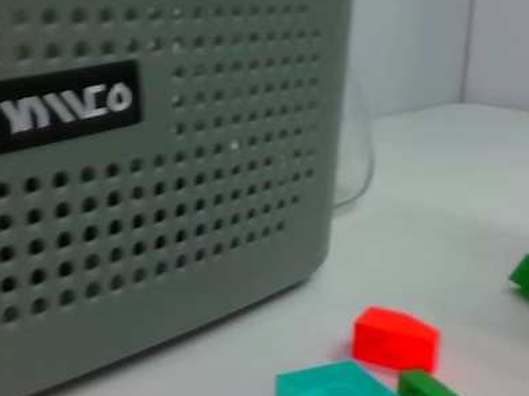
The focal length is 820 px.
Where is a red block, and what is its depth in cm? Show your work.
Position in the image: (390, 340)
Edge pixels: (355, 330), (436, 350)
Size in pixels = √((436 - 355)² + (350 - 330)²) = 83 px
Real size ≈ 3.2 cm
Distance = focal length × real size / size in pixels = 820 × 3.2 / 83 = 31.6 cm
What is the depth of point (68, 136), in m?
0.262
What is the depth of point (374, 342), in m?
0.320
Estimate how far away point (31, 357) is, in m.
0.270
